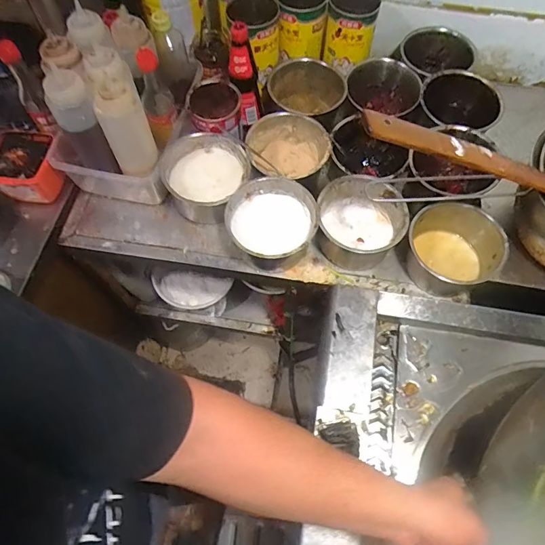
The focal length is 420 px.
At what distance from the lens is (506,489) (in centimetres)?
50.3

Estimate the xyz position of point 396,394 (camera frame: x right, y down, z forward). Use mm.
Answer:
(208, 203, 693)

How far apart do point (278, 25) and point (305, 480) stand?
30.49 inches

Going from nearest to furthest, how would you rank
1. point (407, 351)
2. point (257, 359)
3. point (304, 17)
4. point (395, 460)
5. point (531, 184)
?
point (531, 184)
point (395, 460)
point (407, 351)
point (304, 17)
point (257, 359)

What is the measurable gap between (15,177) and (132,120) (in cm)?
26.2

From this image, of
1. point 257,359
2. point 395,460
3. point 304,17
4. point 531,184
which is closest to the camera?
point 531,184

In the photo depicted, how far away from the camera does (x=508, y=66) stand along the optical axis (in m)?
0.967

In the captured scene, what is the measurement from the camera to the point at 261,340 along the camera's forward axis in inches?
59.19

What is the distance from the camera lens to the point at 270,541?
1.249 meters

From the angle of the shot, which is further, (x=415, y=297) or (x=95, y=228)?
(x=95, y=228)

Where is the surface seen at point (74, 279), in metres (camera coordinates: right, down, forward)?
(-0.470, 0.017, 0.987)

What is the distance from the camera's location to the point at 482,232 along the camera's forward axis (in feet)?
2.345

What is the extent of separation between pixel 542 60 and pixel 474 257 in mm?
536

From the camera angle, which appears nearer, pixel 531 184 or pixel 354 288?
pixel 531 184

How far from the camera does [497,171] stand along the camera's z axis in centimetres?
53.4

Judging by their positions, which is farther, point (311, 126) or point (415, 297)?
point (311, 126)

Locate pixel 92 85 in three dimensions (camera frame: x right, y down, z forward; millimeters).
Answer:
(-275, -286, 634)

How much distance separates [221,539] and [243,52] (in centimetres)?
132.6

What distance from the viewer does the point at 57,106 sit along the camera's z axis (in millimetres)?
649

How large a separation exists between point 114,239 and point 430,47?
2.647ft

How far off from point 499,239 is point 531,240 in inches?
2.41

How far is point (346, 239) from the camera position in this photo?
77.8 cm

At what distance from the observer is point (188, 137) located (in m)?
0.771
